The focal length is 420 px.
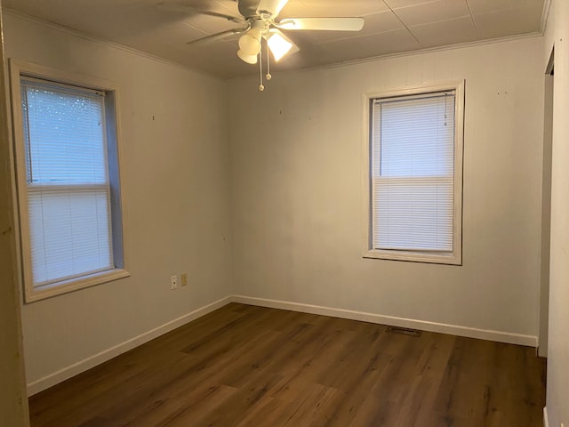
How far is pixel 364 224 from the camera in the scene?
394cm

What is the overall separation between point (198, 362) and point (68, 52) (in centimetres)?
245

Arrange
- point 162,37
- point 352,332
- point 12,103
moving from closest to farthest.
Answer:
point 12,103 < point 162,37 < point 352,332

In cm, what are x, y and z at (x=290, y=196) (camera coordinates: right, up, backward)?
(6, 18, -430)

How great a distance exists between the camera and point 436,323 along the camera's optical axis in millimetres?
3707

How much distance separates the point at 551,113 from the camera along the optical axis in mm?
3111

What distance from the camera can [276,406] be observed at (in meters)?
2.59

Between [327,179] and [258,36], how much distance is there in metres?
1.86

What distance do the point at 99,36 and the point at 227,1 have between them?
116 centimetres

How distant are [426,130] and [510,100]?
0.68 m

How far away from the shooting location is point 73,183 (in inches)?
120

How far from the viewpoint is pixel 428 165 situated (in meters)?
3.71

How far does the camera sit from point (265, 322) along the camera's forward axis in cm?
407

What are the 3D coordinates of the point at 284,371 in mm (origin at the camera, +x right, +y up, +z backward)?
(3, -1146, -3059)

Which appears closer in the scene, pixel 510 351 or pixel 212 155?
pixel 510 351

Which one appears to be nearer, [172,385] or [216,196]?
[172,385]

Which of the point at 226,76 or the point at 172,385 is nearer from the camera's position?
the point at 172,385

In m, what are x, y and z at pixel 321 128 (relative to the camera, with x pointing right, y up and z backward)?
(0.36, 0.82, -4.08)

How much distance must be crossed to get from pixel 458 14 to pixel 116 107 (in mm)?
2569

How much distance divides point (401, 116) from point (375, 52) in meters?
0.61

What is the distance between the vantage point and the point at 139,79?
11.5 ft

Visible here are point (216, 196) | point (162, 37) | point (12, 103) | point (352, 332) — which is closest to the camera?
point (12, 103)

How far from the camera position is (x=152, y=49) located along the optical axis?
11.3ft
